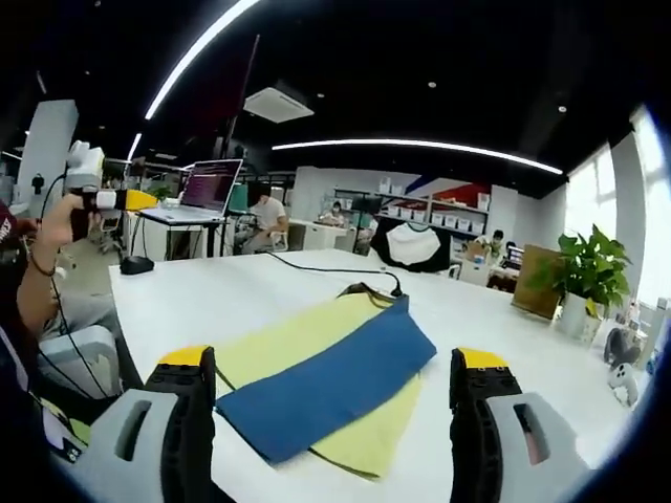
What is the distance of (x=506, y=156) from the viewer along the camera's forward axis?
2592mm

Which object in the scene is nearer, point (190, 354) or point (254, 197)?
point (190, 354)

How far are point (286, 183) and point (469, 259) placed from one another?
5.676 metres

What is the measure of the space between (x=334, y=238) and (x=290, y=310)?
3.634 meters

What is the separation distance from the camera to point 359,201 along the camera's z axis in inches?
162.46

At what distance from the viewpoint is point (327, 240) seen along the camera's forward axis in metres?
3.791

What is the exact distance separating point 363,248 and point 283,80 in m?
3.436

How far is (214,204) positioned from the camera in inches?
30.19

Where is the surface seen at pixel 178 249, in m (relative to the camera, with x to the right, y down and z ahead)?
(-1.683, -0.010, 1.997)

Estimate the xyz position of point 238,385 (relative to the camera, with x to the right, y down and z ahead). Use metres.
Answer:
(-0.098, 0.140, 0.185)

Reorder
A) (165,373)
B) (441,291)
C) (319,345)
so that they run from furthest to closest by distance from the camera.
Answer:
(441,291), (319,345), (165,373)

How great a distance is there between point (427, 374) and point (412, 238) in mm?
1050

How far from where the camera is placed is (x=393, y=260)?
45.35 inches

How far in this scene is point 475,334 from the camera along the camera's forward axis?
0.390 metres

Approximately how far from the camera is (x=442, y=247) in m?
1.121

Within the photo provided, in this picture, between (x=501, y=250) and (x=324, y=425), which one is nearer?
(x=324, y=425)

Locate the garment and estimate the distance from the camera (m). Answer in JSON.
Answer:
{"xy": [330, 383], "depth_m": 0.220}

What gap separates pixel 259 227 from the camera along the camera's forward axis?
2534 millimetres
